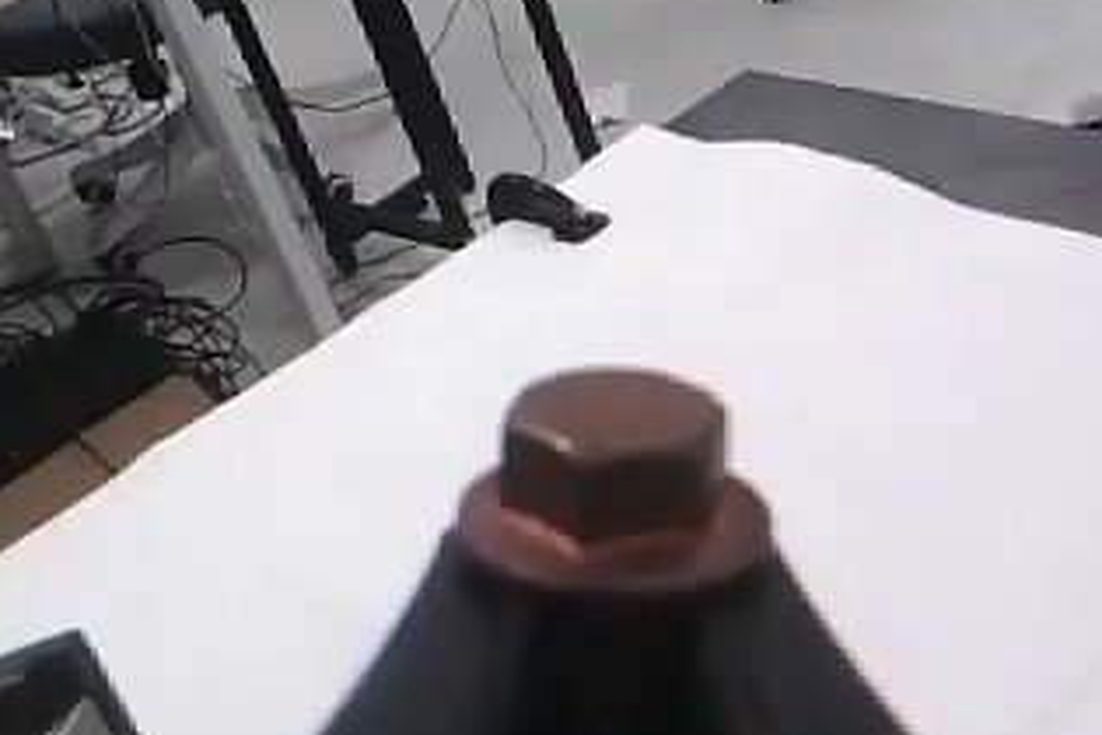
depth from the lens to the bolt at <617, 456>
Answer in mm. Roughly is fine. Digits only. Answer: 110
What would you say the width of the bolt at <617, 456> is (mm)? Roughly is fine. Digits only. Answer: 14
